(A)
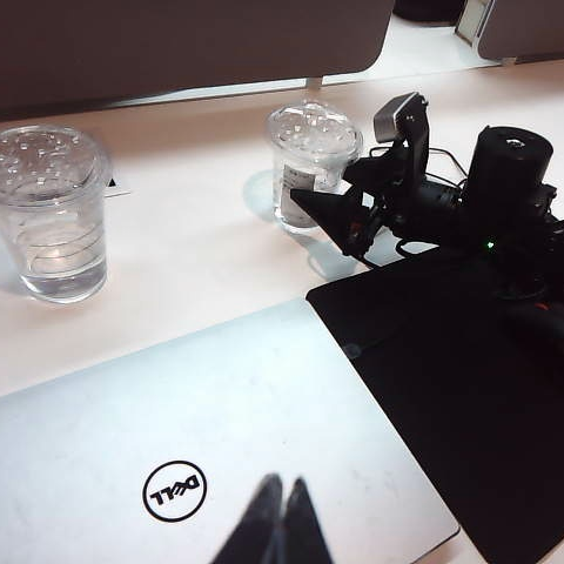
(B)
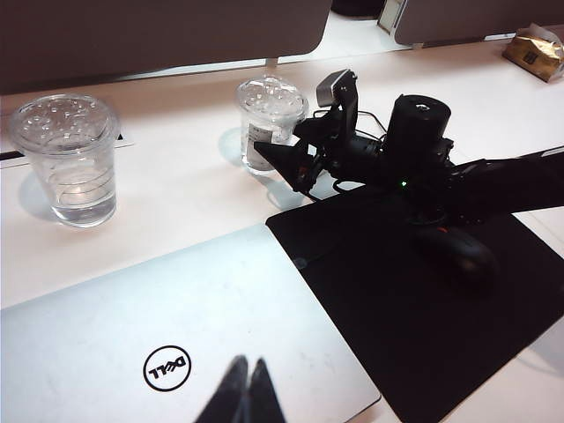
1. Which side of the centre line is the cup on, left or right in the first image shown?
Left.
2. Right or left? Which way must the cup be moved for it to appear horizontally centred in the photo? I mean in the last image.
Right.
